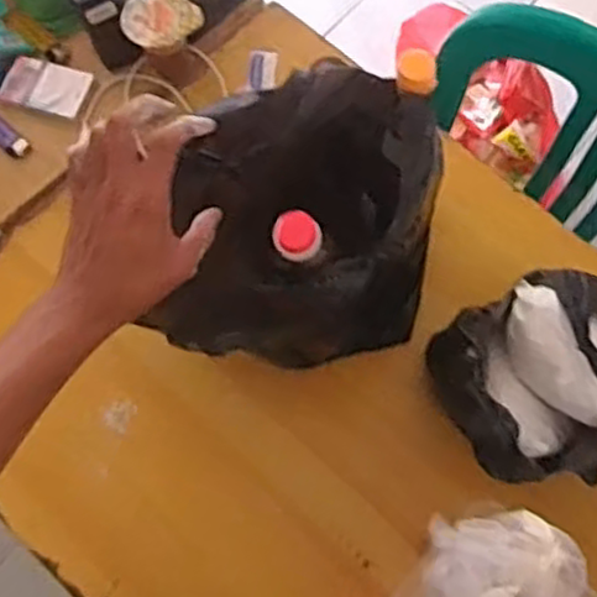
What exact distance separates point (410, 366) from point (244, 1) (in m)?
0.48

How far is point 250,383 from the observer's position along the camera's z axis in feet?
2.82

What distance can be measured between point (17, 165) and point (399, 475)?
0.53 meters

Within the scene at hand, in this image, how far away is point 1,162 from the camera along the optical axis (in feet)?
3.11

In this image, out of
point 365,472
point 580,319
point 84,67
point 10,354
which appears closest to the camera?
point 10,354

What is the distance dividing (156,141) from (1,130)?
0.44m

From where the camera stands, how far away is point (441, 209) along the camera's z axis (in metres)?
0.91

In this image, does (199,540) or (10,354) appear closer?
(10,354)

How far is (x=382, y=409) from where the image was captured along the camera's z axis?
0.85 meters

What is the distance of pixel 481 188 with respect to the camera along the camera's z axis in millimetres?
910

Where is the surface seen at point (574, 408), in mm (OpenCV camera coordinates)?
(231, 93, 695)

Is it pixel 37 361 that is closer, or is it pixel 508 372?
pixel 37 361

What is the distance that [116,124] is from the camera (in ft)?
1.91

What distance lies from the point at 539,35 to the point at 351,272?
42.3cm

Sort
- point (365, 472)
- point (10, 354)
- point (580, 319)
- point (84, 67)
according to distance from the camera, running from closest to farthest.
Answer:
point (10, 354), point (580, 319), point (365, 472), point (84, 67)

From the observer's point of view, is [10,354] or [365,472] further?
[365,472]

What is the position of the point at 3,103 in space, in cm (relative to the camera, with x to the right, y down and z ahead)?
(-32.3, -21.7, 95.2)

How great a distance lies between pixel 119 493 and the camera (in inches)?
33.49

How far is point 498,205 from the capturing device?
91.4 cm

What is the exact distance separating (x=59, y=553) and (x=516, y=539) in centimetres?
48.7

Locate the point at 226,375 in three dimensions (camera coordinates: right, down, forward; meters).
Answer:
(-0.069, 0.074, 0.863)

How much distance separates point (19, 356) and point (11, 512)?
1.084ft

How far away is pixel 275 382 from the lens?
0.86m
